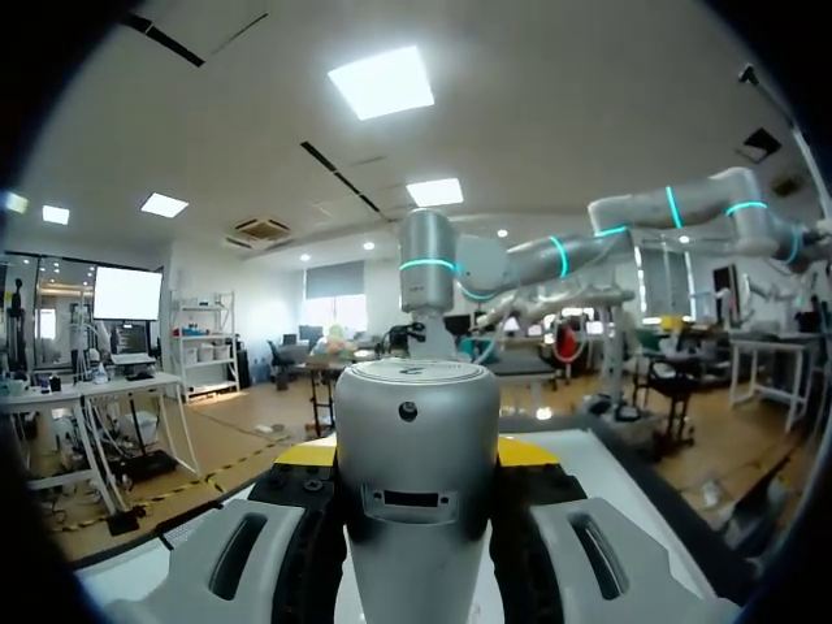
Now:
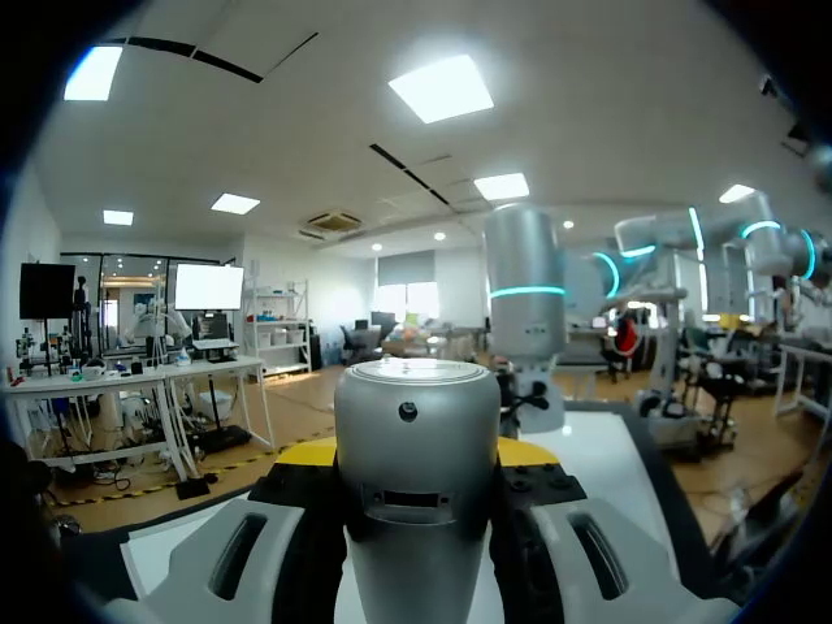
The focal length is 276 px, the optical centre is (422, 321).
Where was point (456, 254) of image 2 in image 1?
[386, 264]
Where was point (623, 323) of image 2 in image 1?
[560, 329]
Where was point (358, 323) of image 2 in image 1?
[286, 337]
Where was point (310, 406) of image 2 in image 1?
[238, 428]
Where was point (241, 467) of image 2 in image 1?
[168, 498]
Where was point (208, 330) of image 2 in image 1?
[126, 343]
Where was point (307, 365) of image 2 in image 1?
[235, 383]
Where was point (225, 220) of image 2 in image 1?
[154, 223]
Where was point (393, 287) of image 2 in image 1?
[321, 300]
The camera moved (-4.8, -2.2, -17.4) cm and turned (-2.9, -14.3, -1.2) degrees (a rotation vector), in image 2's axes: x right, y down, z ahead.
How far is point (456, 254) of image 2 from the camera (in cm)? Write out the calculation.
In image 1: (386, 264)
Lens distortion: small
With the camera's turn undone = (386, 264) rotated by (2.9, 14.3, 1.2) degrees = (457, 249)
Disparity in y = 249 − 254 = -5 px, too small to triangulate
Depth ≈ 535.9 cm
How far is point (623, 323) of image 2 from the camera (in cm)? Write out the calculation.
In image 1: (560, 329)
Lens distortion: too large to triangulate
Depth ≈ 343.7 cm
